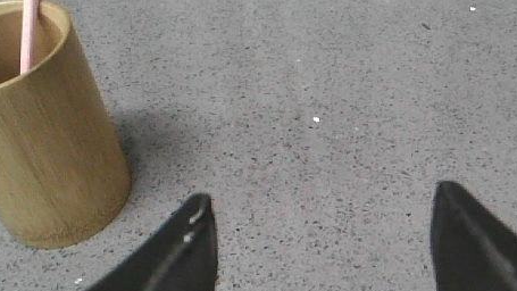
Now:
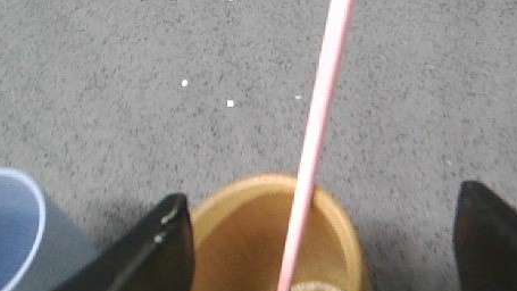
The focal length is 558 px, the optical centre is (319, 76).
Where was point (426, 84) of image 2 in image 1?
[178, 28]
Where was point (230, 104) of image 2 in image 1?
hidden
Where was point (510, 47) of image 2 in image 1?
[243, 0]
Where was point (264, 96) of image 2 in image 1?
hidden
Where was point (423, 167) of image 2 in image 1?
[171, 76]
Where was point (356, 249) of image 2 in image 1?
[65, 24]
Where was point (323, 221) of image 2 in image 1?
[48, 33]
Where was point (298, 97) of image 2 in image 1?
hidden
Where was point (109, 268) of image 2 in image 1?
on the gripper
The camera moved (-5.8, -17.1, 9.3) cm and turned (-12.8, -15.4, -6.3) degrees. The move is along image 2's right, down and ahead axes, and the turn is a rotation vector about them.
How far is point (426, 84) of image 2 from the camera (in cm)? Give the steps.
In image 1: (178, 28)
Lens distortion: small
Corrected for the turn = (178, 28) rotated by (12.8, 15.4, 6.3) degrees = (341, -107)
Parallax in y = -107 - 84 = -191 px
Pixels from centre = -107 - 76 = -183 px
Depth = (focal length * move down - pixels from centre * move ahead) / parallax = (558 * (-17.1) - (-183) * 9.3) / (-191) = (-9541.8 - (-1701.9)) / (-191) = -7839.9 / (-191) = 41.0 cm
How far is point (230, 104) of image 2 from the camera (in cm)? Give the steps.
In image 1: hidden, so can't triangulate
Estimated depth ≈ 42.7 cm
